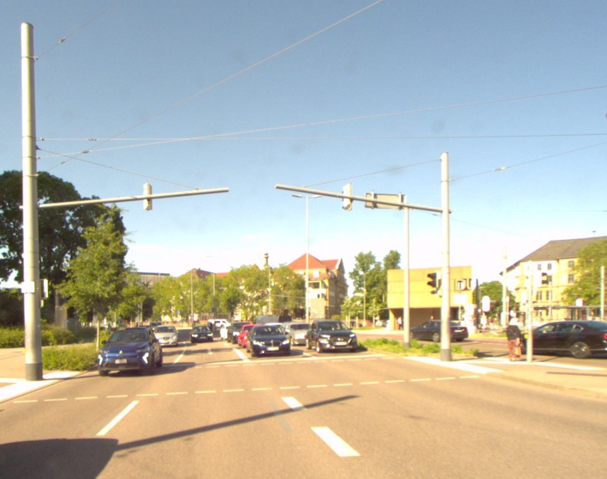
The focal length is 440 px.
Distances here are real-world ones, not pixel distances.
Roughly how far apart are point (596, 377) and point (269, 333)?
1381 cm

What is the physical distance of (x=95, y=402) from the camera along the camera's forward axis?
29.9 feet

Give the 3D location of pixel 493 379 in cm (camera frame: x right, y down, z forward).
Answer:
(473, 364, 1200)

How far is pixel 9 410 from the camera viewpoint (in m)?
8.12

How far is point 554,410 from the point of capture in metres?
8.40

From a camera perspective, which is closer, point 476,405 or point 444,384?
point 476,405

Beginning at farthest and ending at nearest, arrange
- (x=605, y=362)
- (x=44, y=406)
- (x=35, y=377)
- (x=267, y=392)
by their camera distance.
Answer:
(x=605, y=362), (x=35, y=377), (x=267, y=392), (x=44, y=406)

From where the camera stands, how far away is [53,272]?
172ft

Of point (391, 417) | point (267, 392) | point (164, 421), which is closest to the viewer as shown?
point (164, 421)

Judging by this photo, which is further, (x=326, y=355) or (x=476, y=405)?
(x=326, y=355)

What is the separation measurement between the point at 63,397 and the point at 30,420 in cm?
256

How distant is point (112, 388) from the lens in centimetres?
1110

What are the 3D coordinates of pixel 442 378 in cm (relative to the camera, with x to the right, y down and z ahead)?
(377, 389, 1278)

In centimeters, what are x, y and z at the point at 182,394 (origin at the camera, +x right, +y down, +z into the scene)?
(-301, 382, 1030)

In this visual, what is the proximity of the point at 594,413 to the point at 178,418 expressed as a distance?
7.26 metres

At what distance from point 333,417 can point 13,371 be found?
42.7ft

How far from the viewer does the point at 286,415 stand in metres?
7.88

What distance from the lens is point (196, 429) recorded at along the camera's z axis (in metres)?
6.72

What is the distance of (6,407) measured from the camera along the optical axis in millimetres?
8500

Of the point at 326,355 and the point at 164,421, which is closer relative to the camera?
the point at 164,421

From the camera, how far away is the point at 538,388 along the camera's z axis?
411 inches

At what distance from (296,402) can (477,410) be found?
3.42 metres

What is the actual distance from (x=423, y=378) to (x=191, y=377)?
687 cm
